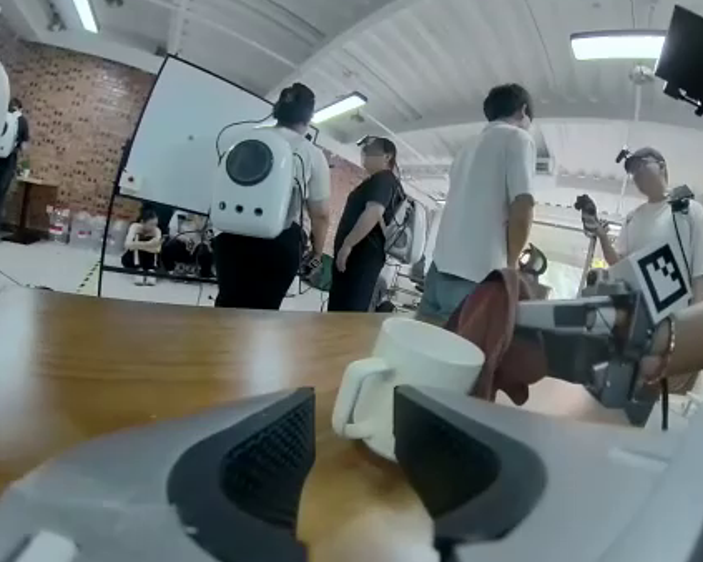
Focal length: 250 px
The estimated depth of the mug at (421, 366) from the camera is 0.15 metres.
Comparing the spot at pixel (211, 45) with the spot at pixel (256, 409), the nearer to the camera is the spot at pixel (256, 409).
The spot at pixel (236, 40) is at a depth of 1.84 metres.
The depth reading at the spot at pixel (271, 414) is 0.08 metres.
